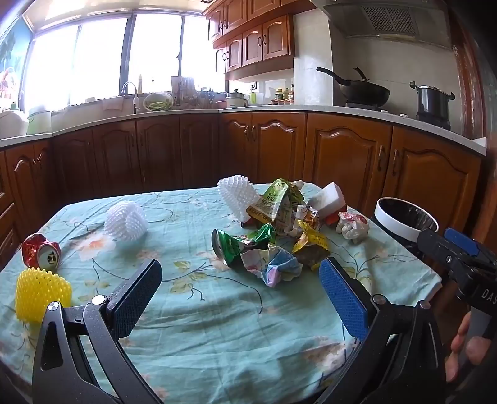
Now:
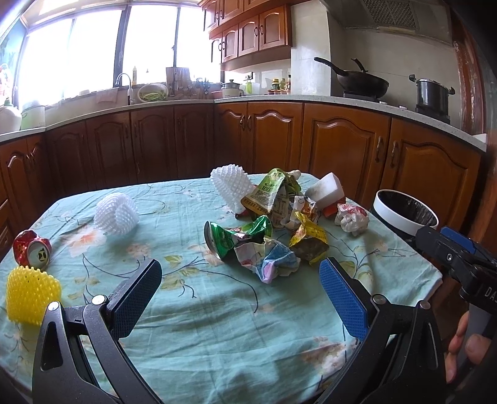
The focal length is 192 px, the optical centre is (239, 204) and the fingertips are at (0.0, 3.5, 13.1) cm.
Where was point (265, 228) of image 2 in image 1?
[269, 236]
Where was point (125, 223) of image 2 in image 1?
[134, 230]
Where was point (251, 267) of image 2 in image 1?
[256, 272]
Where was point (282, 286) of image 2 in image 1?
[285, 290]
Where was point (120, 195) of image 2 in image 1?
[130, 203]
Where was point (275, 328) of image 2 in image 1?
[278, 328]
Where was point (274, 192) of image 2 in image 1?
[277, 202]
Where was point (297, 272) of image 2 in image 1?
[300, 277]
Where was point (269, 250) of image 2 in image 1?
[273, 256]
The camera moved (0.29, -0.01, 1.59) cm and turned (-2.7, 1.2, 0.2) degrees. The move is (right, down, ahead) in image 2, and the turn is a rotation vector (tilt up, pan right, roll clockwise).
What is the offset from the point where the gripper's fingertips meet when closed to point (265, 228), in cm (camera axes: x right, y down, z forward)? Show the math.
Same point in image 1: (269, 236)
Lens distortion: small
Without the rotation = (269, 236) rotated by (2.7, -1.2, -0.2) degrees = (265, 227)
Parallax in y = 227 − 228 = -1 px, too small to triangulate
Estimated depth ≈ 23.2 cm
Right of the camera = (x − centre x) × depth / focal length = (265 − 239) × 23.2 / 192 = 3.1 cm
Down from the camera = (y − centre y) × depth / focal length = (228 − 204) × 23.2 / 192 = 2.9 cm
From the fingertips = (right, down, depth) − fingertips = (3.1, 2.9, 23.2) − (0.0, 3.5, 13.1) = (3.1, -0.6, 10.1) cm
Would the fingertips close on that exact spot? no
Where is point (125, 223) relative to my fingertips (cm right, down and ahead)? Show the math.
Same point in image 1: (134, 230)
Lens distortion: too large to triangulate
Estimated depth ≈ 27.1 cm
Right of the camera ≈ -18.6 cm
Down from the camera ≈ 3.2 cm
From the fingertips = (right, down, depth) − fingertips = (-18.6, 3.2, 27.1) − (0.0, 3.5, 13.1) = (-18.6, -0.3, 14.0) cm
Would the fingertips close on that exact spot? no
